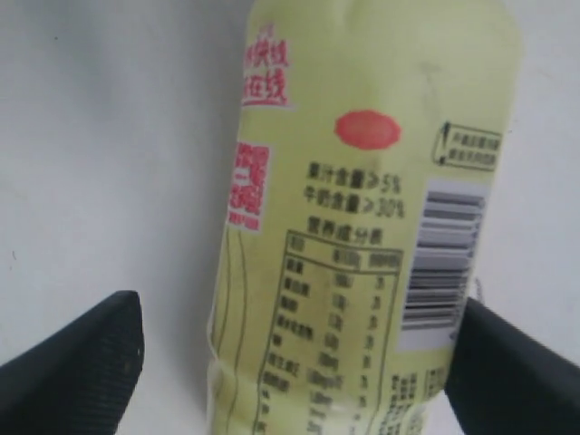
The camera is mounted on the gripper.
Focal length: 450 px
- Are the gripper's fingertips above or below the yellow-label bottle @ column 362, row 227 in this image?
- Below
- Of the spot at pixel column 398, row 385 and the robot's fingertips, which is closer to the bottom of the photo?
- The spot at pixel column 398, row 385
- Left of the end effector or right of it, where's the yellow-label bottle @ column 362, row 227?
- Right
